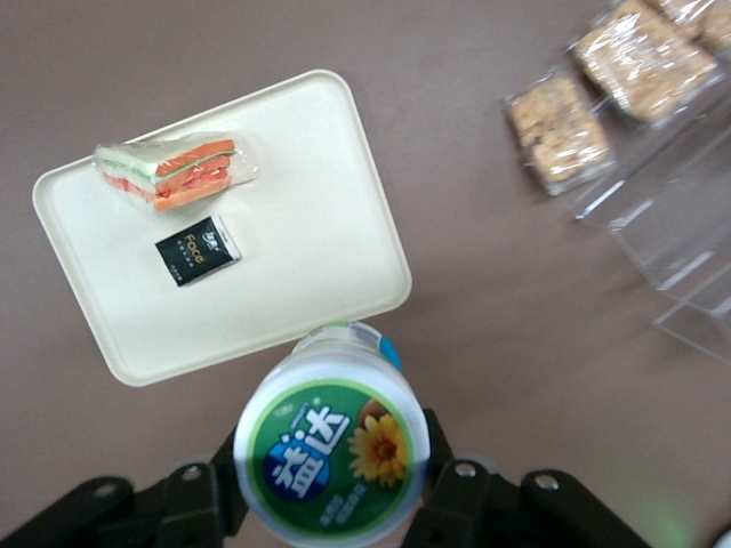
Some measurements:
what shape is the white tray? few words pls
Rectangle with rounded corners
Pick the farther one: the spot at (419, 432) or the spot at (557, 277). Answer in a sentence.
The spot at (557, 277) lies farther out.
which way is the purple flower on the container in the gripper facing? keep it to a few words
The flower is yellow, not purple
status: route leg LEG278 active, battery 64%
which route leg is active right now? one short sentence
The active route leg is LEG278.
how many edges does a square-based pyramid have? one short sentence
A square-based pyramid has 8 edges.
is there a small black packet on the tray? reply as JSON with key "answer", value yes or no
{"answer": "yes"}
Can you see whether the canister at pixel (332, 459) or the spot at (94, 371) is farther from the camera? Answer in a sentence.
The spot at (94, 371) lies farther out.
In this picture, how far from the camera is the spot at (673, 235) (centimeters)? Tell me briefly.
Roughly 46.8 cm.
